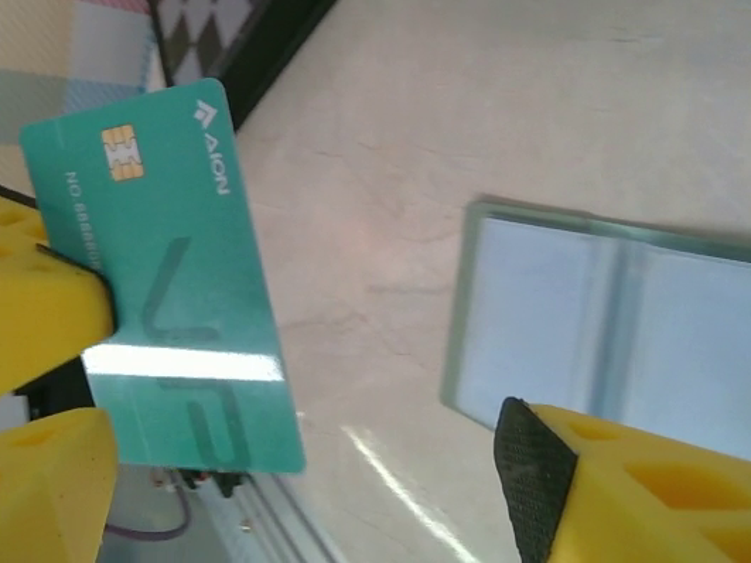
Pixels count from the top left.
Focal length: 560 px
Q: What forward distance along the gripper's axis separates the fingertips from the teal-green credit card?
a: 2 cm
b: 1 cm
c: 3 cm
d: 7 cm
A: c
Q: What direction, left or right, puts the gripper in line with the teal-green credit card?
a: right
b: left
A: b
